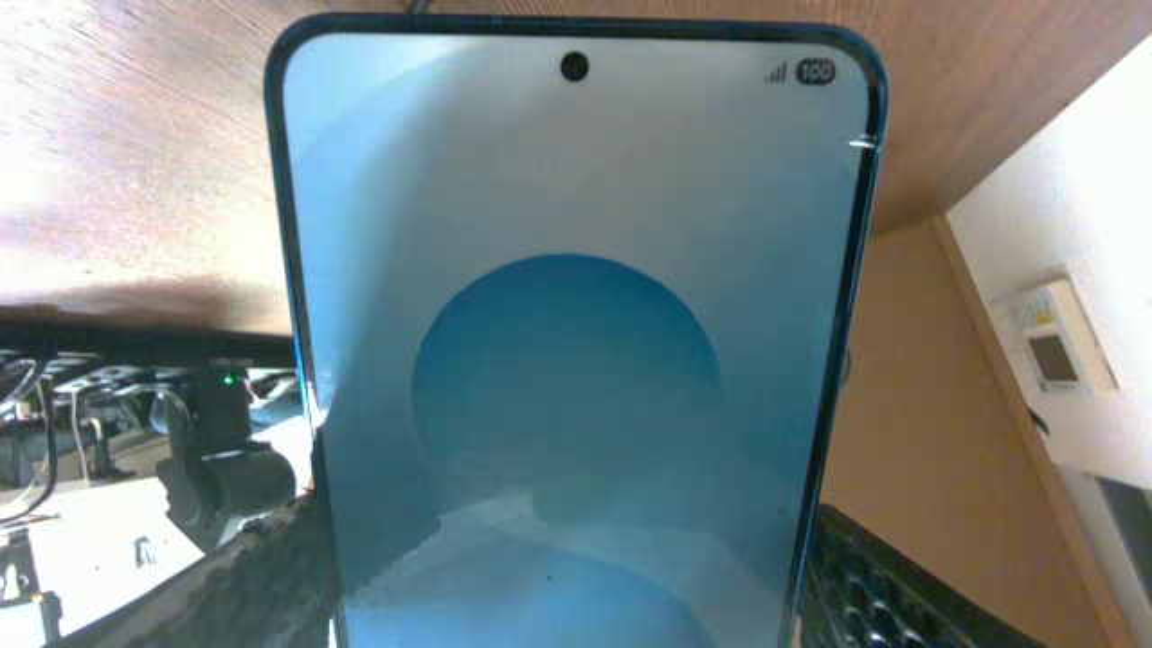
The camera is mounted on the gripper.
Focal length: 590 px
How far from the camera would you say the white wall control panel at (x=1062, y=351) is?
About 62.6 centimetres from the camera.
